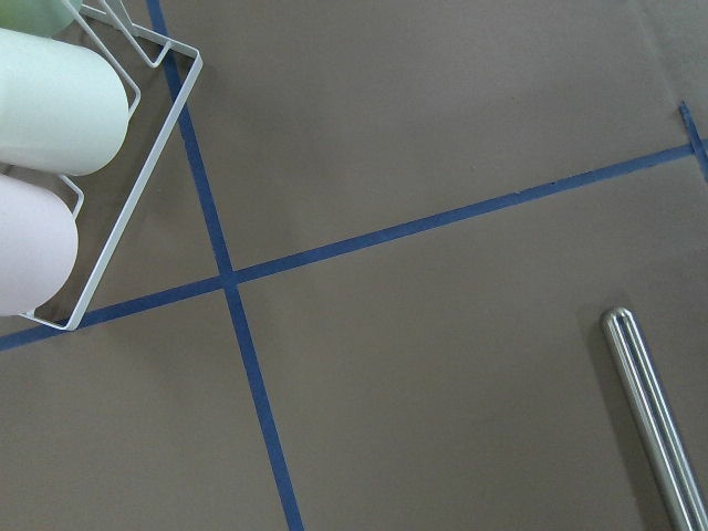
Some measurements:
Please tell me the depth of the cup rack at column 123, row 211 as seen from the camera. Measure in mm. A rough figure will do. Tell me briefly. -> 369 mm from the camera.
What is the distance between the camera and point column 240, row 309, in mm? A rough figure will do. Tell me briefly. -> Roughly 374 mm from the viewpoint.
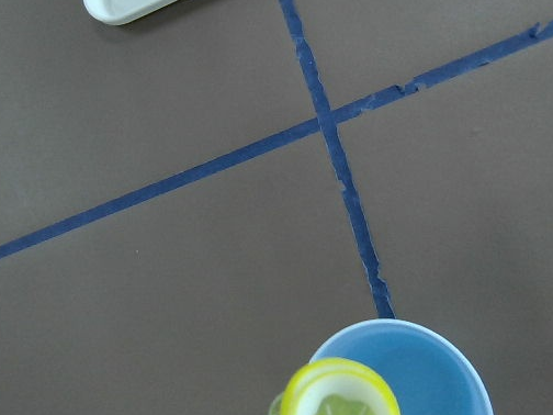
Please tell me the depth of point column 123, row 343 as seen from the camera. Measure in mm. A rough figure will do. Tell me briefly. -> 339 mm from the camera.
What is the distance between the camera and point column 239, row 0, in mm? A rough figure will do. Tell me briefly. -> Roughly 361 mm from the viewpoint.
